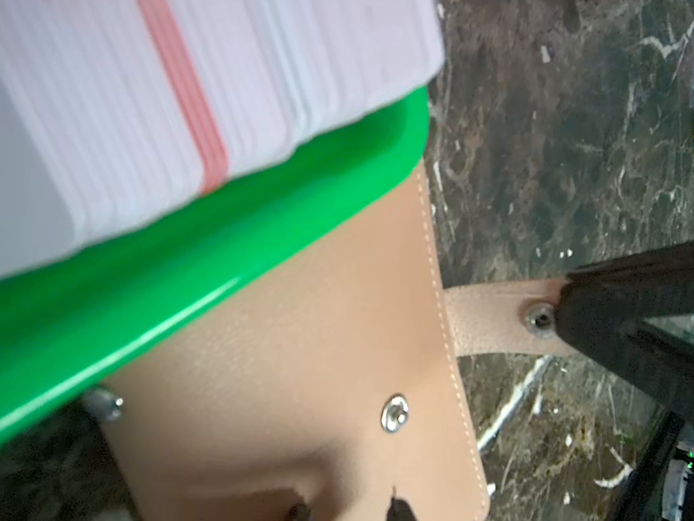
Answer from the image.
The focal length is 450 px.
Prompt: What's the distance from my viewpoint to the tan snap strap at [496, 322] in mm? Digits only.
Response: 116

Prompt: What's the distance from my viewpoint to point [297, 441] in mm? Digits only.
Response: 87

Prompt: What's the distance from my viewpoint to point [329, 280] in mm? Digits only.
Response: 88

